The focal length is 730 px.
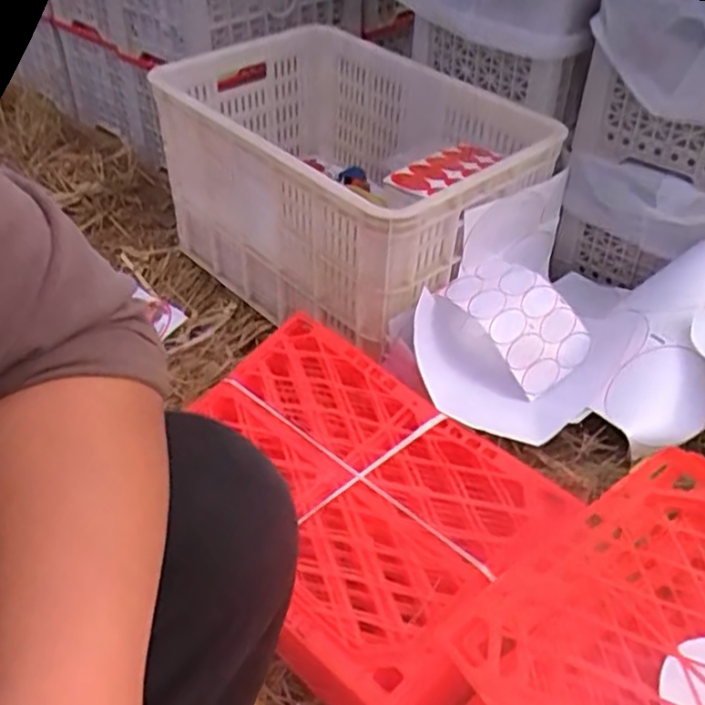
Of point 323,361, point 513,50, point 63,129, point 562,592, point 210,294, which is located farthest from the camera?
point 63,129

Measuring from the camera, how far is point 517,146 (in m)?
0.900

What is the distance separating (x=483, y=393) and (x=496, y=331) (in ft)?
0.281

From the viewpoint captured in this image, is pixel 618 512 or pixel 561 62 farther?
pixel 561 62

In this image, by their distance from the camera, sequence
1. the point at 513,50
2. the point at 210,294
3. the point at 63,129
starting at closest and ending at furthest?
the point at 513,50 < the point at 210,294 < the point at 63,129

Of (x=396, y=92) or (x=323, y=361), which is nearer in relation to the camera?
(x=323, y=361)

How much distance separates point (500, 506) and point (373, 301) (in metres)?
0.283

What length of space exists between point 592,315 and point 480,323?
168mm

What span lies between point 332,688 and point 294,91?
0.863m

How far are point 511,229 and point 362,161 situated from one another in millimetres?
283

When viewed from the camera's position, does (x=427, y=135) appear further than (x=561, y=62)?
Yes

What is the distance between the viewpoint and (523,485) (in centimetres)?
71.8

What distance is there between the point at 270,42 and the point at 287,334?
1.840 ft

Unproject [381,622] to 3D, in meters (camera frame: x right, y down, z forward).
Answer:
(0.025, 0.236, 0.634)

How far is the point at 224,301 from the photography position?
1.069m

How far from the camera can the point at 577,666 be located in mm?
579

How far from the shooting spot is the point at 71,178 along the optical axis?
1.488m

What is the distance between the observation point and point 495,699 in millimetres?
552

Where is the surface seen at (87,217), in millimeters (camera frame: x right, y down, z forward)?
(-541, -276, 1484)

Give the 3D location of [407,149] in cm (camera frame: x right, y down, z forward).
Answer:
(8.0, -29.6, 105.9)

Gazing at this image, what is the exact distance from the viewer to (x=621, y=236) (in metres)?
1.021

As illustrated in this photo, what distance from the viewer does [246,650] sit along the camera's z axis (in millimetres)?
457

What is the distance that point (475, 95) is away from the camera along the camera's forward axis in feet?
3.223
